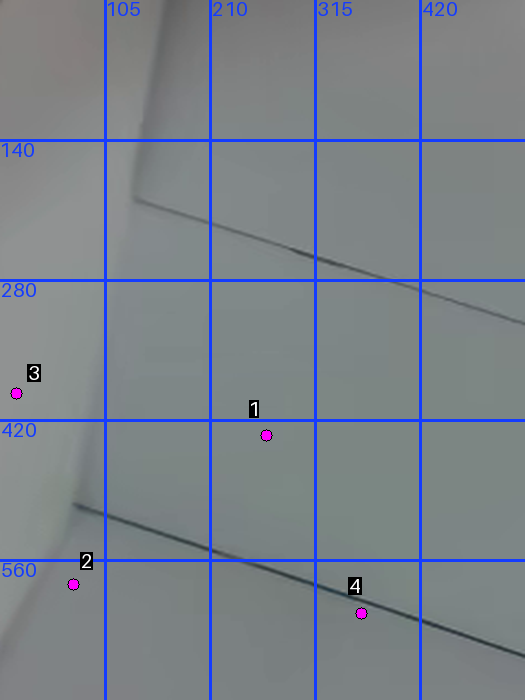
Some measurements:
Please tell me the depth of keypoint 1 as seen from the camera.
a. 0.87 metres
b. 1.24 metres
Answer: b
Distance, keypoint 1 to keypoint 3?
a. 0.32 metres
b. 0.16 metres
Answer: a
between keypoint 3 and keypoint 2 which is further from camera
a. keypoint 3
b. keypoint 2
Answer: b
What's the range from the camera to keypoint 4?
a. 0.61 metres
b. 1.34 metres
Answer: b
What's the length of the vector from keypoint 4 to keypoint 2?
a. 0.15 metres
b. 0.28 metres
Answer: b
